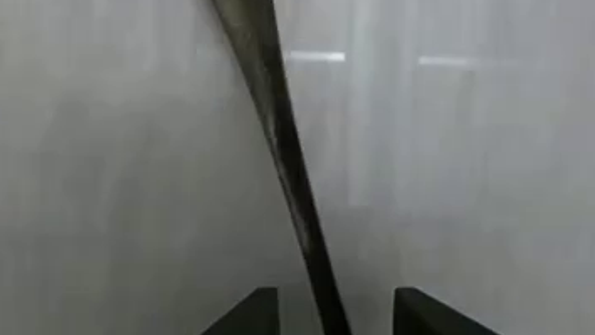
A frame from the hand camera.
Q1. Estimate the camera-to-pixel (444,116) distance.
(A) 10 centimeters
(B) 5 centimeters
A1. A

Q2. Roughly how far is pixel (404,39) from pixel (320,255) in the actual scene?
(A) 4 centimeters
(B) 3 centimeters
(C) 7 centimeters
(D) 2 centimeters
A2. A

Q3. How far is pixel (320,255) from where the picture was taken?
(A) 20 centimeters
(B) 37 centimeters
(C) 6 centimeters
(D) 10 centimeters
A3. D

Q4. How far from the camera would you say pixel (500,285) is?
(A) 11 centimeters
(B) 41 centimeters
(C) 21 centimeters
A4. A

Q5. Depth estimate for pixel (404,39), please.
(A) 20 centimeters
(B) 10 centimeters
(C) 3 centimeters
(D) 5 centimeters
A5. B

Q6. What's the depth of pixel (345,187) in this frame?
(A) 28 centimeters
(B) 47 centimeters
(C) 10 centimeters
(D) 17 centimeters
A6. C

